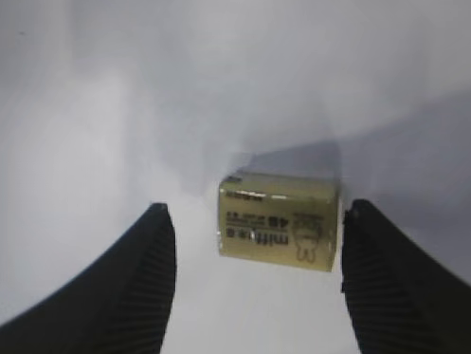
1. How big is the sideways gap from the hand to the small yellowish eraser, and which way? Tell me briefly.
0.5 centimetres to the right, more or less.
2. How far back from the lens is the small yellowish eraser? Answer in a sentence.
It's 11.0 centimetres away.
